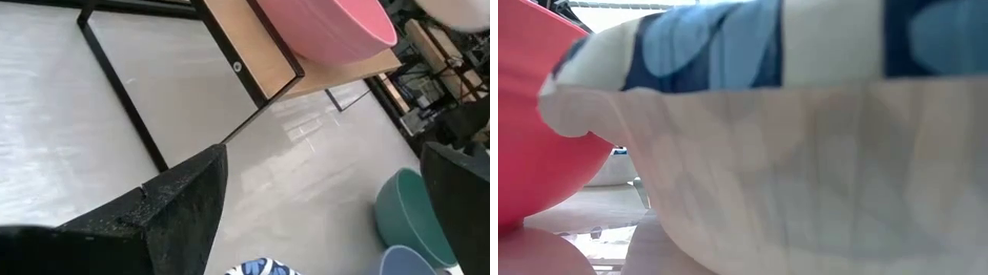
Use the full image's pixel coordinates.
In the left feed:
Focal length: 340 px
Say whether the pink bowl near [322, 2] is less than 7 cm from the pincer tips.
no
